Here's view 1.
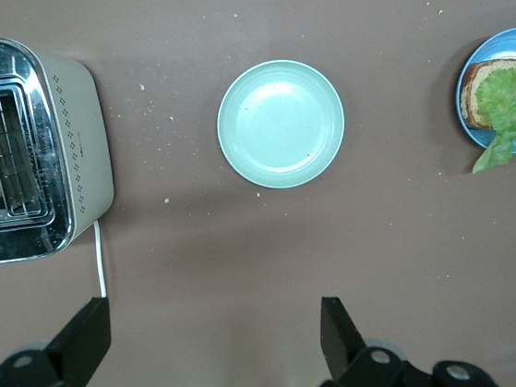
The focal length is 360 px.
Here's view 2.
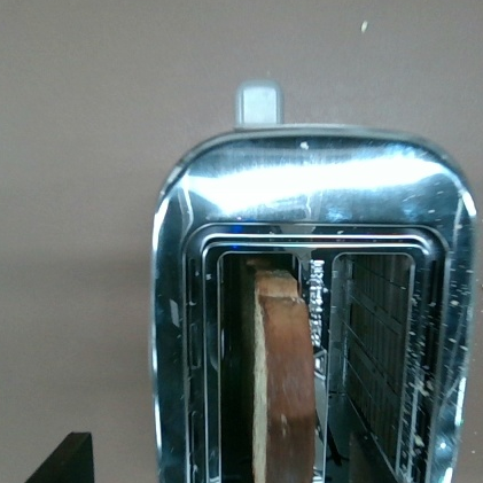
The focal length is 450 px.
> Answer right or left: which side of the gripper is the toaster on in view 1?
left
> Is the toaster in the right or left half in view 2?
right
